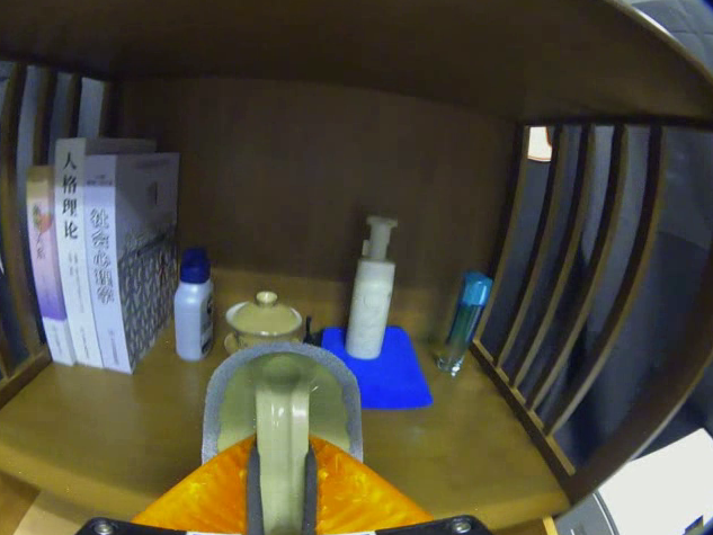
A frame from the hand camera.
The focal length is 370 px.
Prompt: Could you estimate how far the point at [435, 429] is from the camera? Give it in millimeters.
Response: 325 millimetres

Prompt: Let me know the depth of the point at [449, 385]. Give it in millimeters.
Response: 404 millimetres

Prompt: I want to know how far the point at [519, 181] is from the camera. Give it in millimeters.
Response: 428 millimetres

